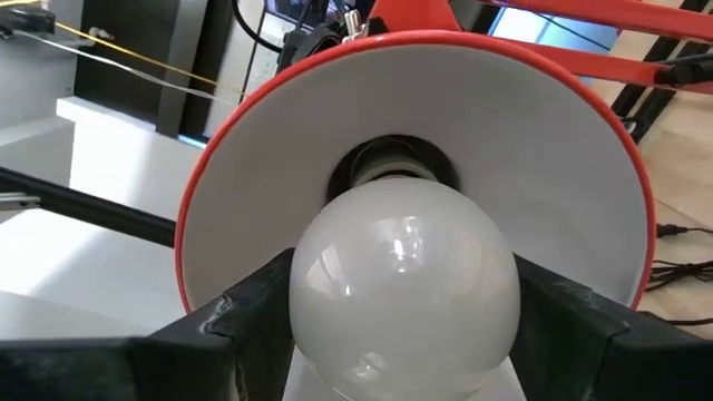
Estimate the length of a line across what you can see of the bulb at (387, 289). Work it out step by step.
Actual size ≈ 5.1 cm
Edges: (290, 289), (518, 289)
Apparent size = 518 − 290 = 228 px
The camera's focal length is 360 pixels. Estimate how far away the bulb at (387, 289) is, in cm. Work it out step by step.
Distance from the camera = focal length × actual size ÷ apparent size = 360 × 5.1 ÷ 228 = 8.1 cm
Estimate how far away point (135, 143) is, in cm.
305.8
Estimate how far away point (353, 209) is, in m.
0.09
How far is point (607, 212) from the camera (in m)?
0.12
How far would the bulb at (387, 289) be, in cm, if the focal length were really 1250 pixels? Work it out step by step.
Distance from the camera = focal length × actual size ÷ apparent size = 1250 × 5.1 ÷ 228 = 28.0 cm
